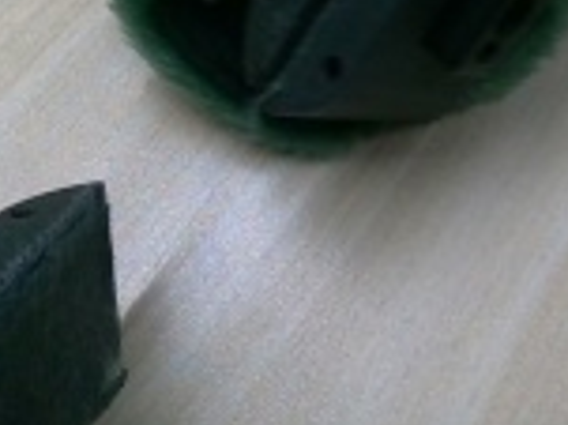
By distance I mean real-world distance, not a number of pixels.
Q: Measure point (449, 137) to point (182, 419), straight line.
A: Approximately 5.2 centimeters
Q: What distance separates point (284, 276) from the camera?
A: Approximately 10.8 centimeters
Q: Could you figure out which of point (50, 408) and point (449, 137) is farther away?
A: Point (449, 137)
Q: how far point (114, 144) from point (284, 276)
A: Approximately 3.2 centimeters
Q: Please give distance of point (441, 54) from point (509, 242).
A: Approximately 2.8 centimeters
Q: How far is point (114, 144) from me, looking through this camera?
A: Approximately 11.8 centimeters
